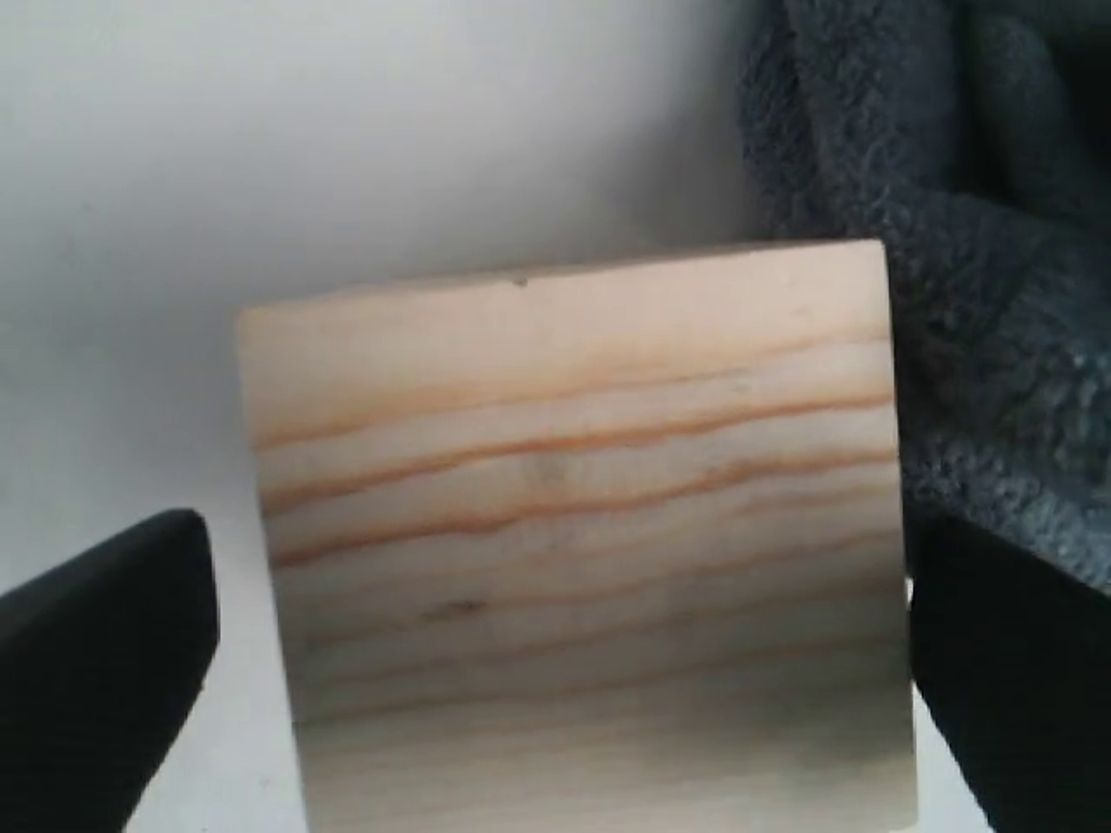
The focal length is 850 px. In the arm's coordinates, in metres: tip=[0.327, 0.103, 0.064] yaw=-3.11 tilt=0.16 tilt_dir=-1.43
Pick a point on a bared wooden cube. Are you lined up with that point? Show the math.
Bared wooden cube: pixel (571, 523)
Going straight down, the gripper lands at: (565, 621)
Error right in the image ~ 0.000 m
Error up in the image ~ 0.019 m
Image right, in the arm's axes = (cos(yaw), sin(yaw)) = (cos(-3.11), sin(-3.11)) = (-1.000, -0.032)
Image up, in the arm's axes = (-sin(yaw), cos(yaw)) = (0.032, -1.000)
Move = error right * image right + error up * image up = 0.000 * (-1.000, -0.032) + 0.019 * (0.032, -1.000) = (0.001, -0.019) m
Goal = tip + move = (0.327, 0.103) + (0.001, -0.019) = (0.328, 0.084) m
Distance to move = sqrt(0.001**2 + (-0.019)**2) = 0.019 m
Lined up (within 0.02 m)? 0.019 < 0.02, so yes
